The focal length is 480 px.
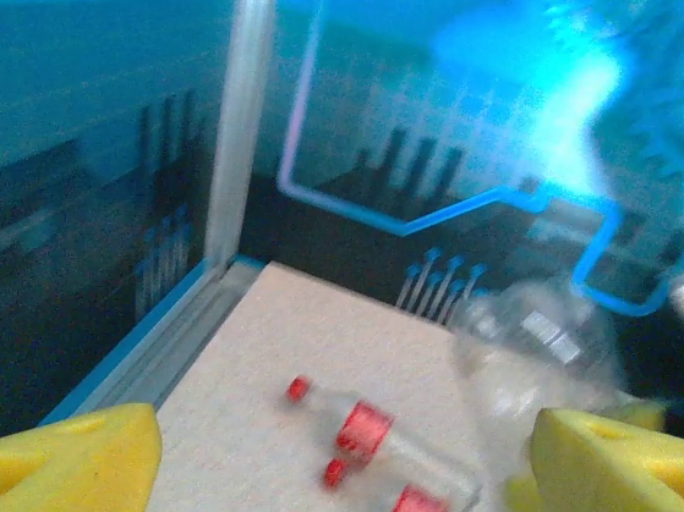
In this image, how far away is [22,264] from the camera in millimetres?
399

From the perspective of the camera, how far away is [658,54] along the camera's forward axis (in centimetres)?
55.7

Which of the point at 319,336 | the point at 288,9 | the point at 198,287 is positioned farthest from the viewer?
the point at 198,287

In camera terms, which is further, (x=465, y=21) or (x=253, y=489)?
(x=465, y=21)

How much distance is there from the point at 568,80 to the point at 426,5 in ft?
0.656

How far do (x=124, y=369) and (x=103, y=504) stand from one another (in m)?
0.589

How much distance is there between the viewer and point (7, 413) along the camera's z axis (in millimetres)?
447

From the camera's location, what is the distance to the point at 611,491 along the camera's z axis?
0.067 meters

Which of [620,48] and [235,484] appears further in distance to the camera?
[620,48]

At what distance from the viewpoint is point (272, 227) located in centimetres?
80.3

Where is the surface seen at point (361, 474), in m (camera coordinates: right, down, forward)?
(0.022, 0.245, 0.531)

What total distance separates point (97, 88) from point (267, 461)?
1.362ft

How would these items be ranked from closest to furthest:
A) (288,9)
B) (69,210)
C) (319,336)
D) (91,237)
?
(69,210) → (91,237) → (288,9) → (319,336)

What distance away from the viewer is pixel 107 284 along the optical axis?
54.2 cm

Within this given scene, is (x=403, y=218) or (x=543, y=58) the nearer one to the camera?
(x=543, y=58)

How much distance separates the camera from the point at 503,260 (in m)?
0.728

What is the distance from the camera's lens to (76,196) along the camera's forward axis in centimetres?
43.6

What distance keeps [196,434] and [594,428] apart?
1.728ft

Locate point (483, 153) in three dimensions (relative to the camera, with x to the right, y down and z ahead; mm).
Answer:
(196, -142, 660)

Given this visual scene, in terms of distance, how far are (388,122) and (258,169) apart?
0.724ft

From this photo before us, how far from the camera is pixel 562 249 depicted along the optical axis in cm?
69.7

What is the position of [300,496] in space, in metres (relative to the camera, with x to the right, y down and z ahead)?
(-0.044, 0.257, 0.505)

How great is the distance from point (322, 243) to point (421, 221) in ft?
0.555
